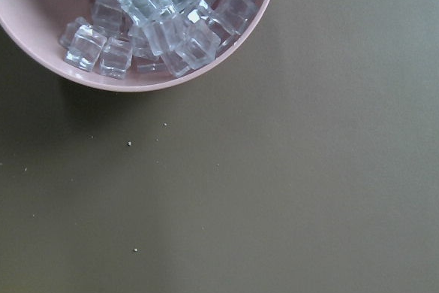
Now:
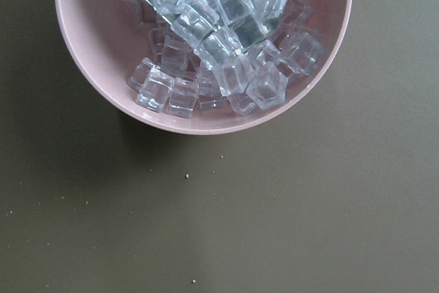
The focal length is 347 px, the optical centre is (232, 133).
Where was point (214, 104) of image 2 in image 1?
[153, 68]
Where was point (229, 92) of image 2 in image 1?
[160, 51]
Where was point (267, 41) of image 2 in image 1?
[200, 0]
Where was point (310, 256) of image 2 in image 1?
[253, 225]
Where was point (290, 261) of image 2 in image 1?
[233, 229]
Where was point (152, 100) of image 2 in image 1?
[83, 59]
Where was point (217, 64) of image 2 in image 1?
[147, 20]
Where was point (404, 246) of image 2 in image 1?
[346, 216]
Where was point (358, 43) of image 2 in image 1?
[305, 12]
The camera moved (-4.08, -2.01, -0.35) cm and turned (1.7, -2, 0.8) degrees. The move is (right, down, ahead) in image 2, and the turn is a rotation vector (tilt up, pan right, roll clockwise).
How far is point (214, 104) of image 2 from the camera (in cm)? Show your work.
In image 1: (153, 68)
Lens distortion: small
Corrected for the turn = (153, 68) rotated by (-1.7, 2, -0.8) degrees = (165, 80)
Disparity in x = 165 - 214 = -49 px
Pixels from centre = 165 - 232 = -67 px
Depth = (focal length · move right - pixels from centre · move ahead) / disparity = (347 · (-4.08) - (-67) · (-0.35)) / (-49) = (-1415.76 - 23.45) / (-49) = -1439.21 / (-49) = 29.4 cm
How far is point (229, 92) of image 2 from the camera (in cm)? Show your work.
In image 1: (160, 51)
Lens distortion: small
Corrected for the turn = (160, 51) rotated by (-1.7, 2, -0.8) degrees = (172, 63)
Disparity in x = 172 - 229 = -57 px
Pixels from centre = 172 - 232 = -60 px
Depth = (focal length · move right - pixels from centre · move ahead) / disparity = (347 · (-4.08) - (-60) · (-0.35)) / (-57) = (-1415.76 - 21) / (-57) = -1436.76 / (-57) = 25.2 cm
